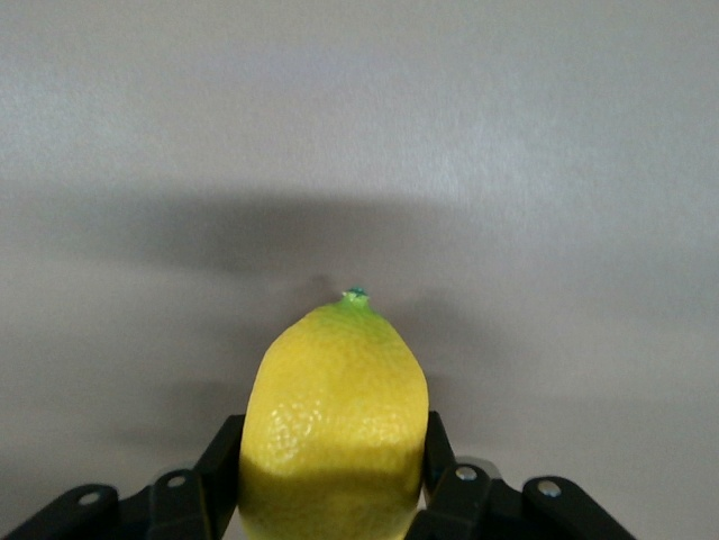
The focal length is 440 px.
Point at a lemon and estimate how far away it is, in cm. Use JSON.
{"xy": [333, 447], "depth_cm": 11.7}
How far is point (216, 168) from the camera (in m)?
0.175
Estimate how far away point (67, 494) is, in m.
0.104
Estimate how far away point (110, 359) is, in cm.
19.1
